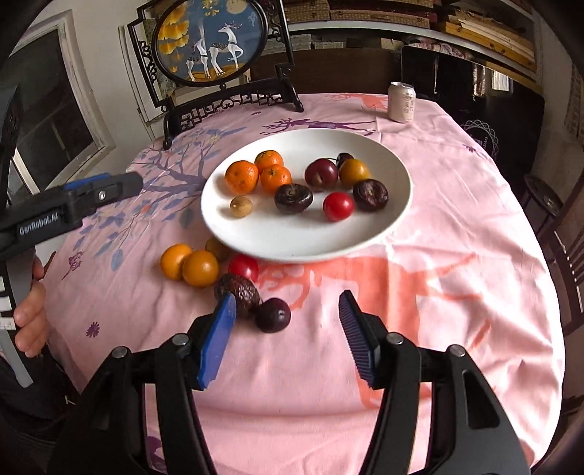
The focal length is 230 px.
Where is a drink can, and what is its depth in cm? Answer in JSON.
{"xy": [400, 94], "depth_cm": 36.2}
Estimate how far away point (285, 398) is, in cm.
13.6
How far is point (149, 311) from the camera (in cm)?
19.9
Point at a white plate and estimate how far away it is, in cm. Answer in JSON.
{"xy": [270, 235], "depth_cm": 23.7}
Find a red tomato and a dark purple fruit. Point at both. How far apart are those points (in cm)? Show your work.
Red tomato: at (337, 205), depth: about 21.8 cm
Dark purple fruit: at (369, 193), depth: about 22.6 cm
Gap in the image plane: about 4.1 cm
Depth gap = 22.6 - 21.8 = 0.8 cm
Straight-line distance = sqrt(gap in the image plane^2 + depth gap^2) = sqrt(4.1^2 + 0.8^2) = 4.2 cm
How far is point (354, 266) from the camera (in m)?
0.204
